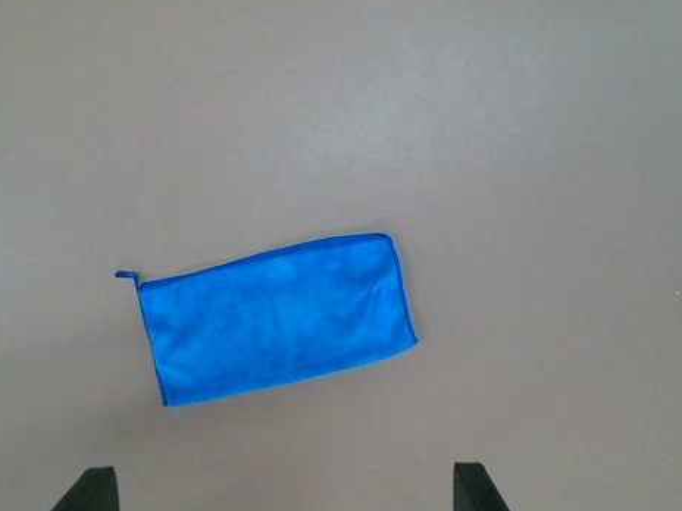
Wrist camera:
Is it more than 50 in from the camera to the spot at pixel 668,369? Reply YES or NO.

NO

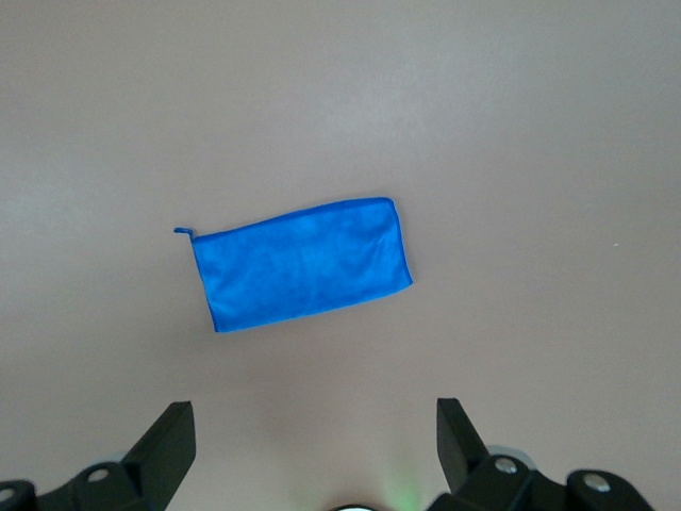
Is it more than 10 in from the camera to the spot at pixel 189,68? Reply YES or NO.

YES

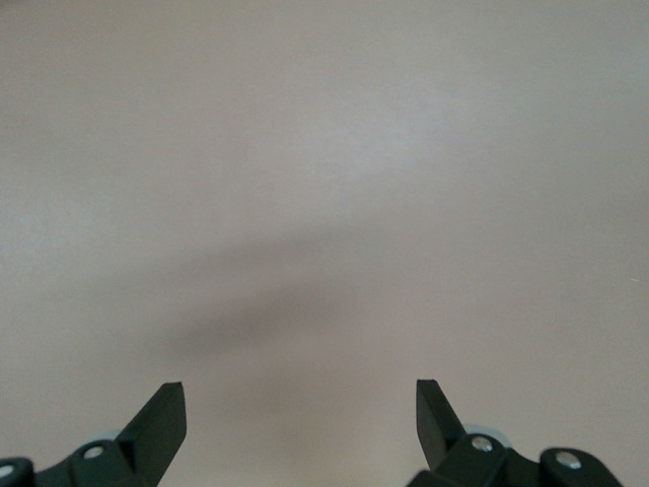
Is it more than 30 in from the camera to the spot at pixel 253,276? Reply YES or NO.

NO

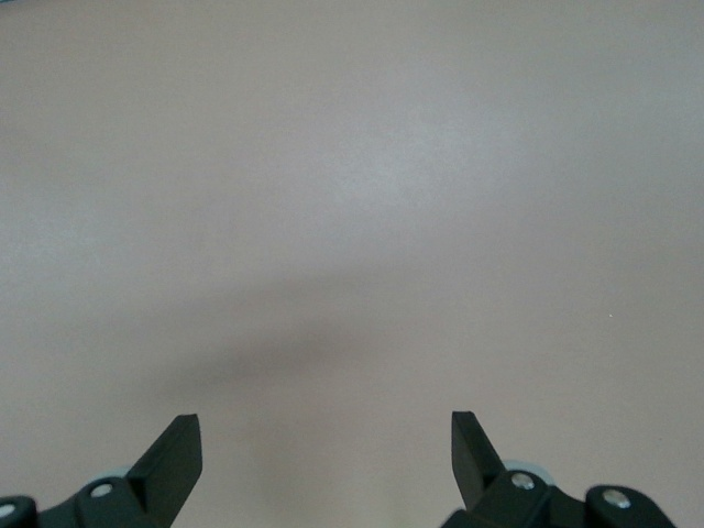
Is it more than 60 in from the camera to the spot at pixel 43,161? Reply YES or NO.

NO

